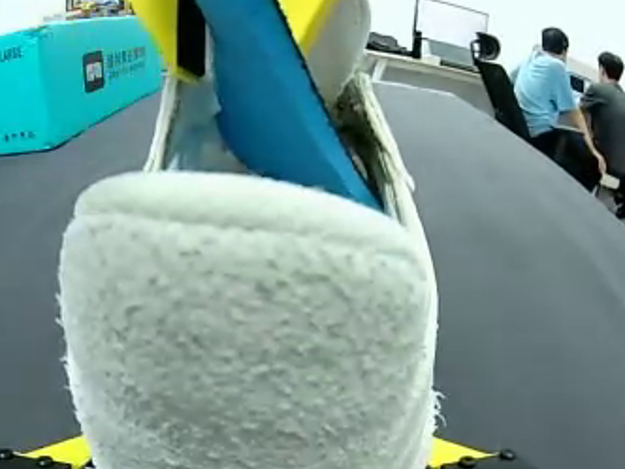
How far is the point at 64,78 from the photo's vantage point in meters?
0.393

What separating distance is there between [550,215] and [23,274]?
44.6 cm

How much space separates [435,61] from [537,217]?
8.637 feet

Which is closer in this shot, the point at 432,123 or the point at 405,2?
the point at 432,123

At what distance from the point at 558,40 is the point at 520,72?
36.3 centimetres

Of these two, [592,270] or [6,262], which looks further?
[592,270]

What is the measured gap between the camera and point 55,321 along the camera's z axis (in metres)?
0.167

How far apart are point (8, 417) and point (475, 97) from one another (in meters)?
3.047

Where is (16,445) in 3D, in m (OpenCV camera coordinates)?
(-0.112, 0.079, 0.104)

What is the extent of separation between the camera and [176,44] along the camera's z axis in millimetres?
89

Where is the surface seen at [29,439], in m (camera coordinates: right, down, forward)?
(-0.107, 0.077, 0.108)

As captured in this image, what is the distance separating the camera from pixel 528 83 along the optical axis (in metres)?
2.063

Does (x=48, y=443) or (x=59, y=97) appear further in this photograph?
(x=59, y=97)

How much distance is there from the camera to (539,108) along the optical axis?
2044mm

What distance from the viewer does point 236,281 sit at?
0.044 meters

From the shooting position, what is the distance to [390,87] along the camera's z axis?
89.6cm

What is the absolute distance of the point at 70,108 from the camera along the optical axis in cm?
41.7

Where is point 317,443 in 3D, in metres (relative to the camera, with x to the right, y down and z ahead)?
(0.001, 0.028, 0.049)

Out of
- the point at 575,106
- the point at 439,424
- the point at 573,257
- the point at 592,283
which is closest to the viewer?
the point at 439,424

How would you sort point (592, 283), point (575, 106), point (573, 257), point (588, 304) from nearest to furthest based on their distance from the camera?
point (588, 304), point (592, 283), point (573, 257), point (575, 106)

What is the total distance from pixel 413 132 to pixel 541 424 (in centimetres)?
44.7

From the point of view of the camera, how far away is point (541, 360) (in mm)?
178

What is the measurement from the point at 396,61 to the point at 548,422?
2.689 metres
